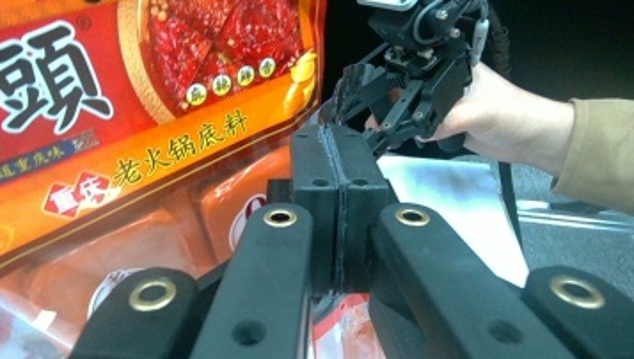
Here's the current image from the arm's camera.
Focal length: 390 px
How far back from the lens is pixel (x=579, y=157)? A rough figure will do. Close to 31 cm.
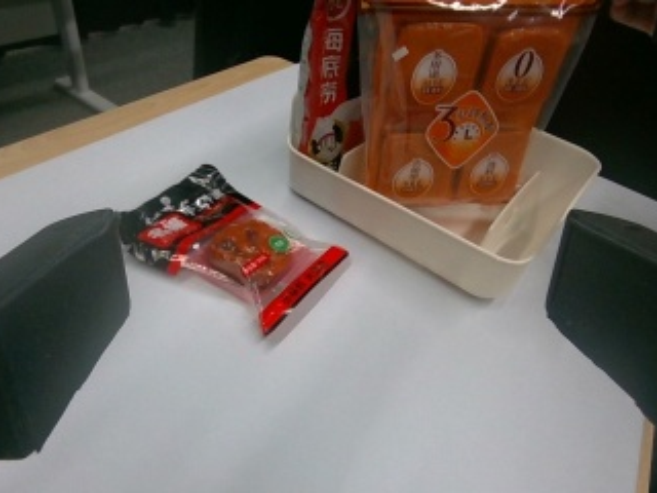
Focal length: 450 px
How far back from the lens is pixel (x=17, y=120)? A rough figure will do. Close to 156 cm.
